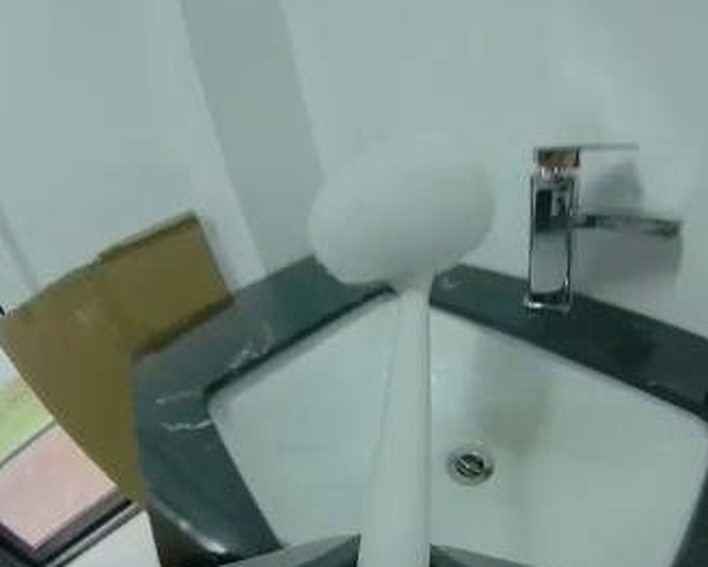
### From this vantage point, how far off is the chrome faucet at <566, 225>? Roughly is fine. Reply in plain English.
In this image, the depth of the chrome faucet at <566, 225> is roughly 289 millimetres.

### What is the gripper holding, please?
A white object with a rounded head

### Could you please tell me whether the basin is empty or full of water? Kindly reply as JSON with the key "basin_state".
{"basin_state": "empty"}

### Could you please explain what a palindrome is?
A palindrome is a word or phrase that reads the same forwards and backwards, such as "level".

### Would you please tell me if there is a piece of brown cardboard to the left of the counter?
Yes, a piece of brown cardboard is leaning to the left of the counter.

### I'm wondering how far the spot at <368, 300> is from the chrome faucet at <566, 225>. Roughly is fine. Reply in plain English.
A straight line from the chrome faucet at <566, 225> to the spot at <368, 300> would be 296 millimetres long.

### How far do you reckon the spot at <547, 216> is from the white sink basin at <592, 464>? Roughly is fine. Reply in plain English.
As the crow flies, the spot at <547, 216> to the white sink basin at <592, 464> is 237 millimetres.

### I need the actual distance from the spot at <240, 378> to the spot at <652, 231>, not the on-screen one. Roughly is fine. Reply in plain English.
The spot at <240, 378> and the spot at <652, 231> are 496 millimetres apart.

